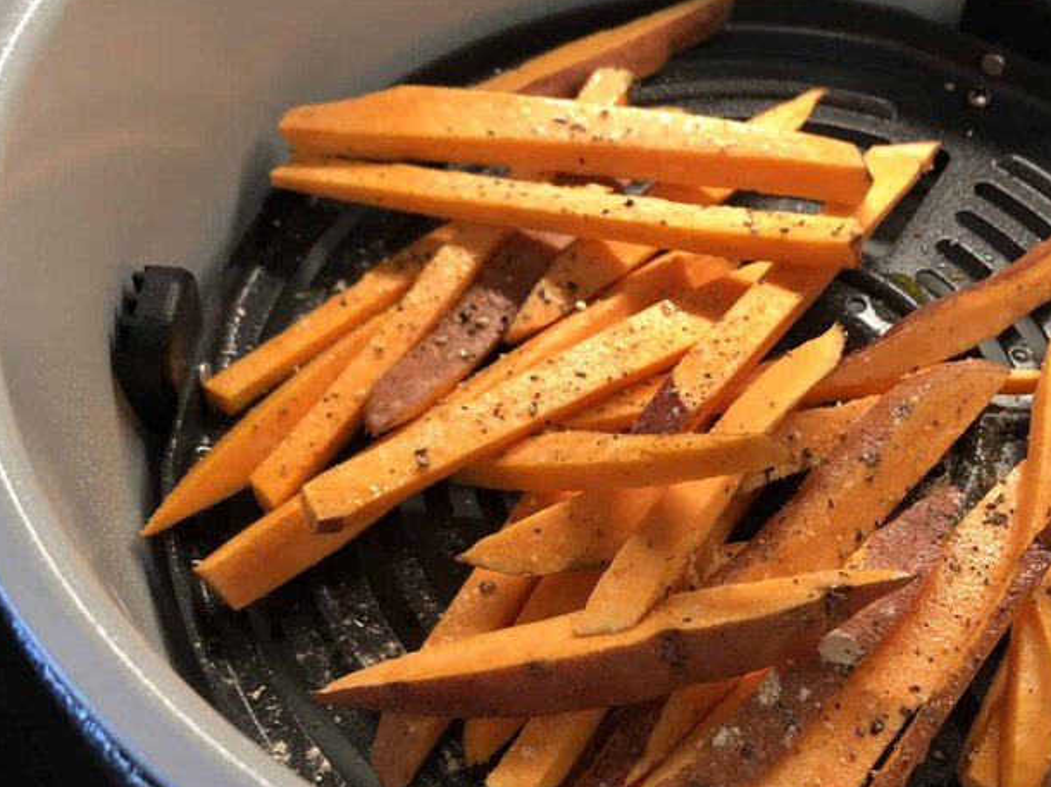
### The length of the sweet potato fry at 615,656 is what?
9.3 cm.

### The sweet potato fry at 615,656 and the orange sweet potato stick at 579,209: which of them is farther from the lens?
The orange sweet potato stick.

